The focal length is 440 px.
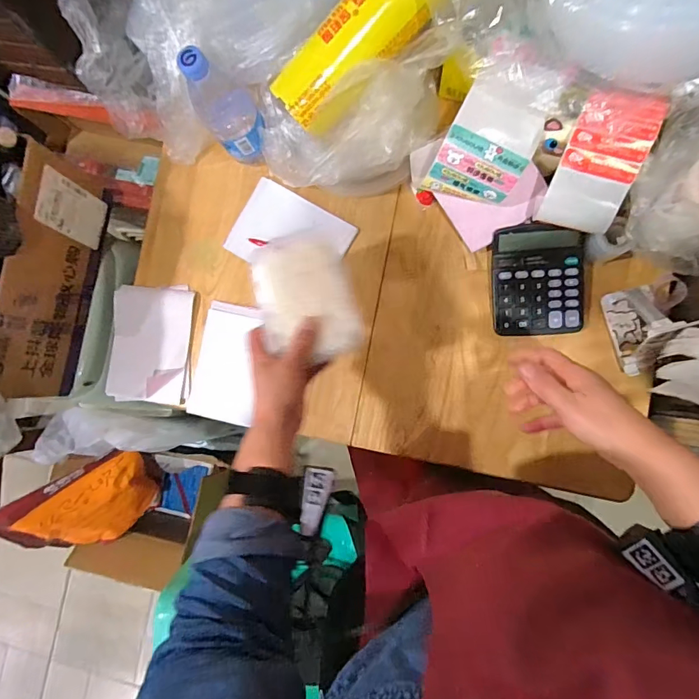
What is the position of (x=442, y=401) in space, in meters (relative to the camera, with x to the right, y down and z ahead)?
(0.132, 0.074, 0.625)

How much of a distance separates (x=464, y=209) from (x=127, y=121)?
47.6cm

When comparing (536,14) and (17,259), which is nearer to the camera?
(536,14)

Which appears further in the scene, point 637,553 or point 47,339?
point 47,339

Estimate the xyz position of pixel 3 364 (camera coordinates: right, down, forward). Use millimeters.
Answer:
(-443, 20, 566)

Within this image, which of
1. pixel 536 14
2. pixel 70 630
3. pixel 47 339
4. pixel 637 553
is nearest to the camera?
pixel 637 553

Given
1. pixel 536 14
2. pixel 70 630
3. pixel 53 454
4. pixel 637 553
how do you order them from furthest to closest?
pixel 70 630 > pixel 53 454 > pixel 536 14 > pixel 637 553

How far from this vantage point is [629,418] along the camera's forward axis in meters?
0.361

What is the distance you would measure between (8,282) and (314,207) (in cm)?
41.1

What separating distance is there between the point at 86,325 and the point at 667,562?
0.791 m

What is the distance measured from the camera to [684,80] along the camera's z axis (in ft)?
1.511

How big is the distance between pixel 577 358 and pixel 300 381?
1.279 ft

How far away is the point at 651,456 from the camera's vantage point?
1.132 feet

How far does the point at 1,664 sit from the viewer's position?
4.731 ft

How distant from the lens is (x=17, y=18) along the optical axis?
0.786 meters

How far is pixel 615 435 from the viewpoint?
1.182 ft

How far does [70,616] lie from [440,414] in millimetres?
1525

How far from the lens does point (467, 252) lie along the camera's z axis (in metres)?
0.624

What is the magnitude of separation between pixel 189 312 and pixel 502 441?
49.3 centimetres

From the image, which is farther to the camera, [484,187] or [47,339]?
[47,339]

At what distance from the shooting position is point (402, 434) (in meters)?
0.630

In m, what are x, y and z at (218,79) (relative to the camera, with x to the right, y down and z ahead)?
(-0.169, -0.348, 0.570)

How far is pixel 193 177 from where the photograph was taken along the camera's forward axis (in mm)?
697
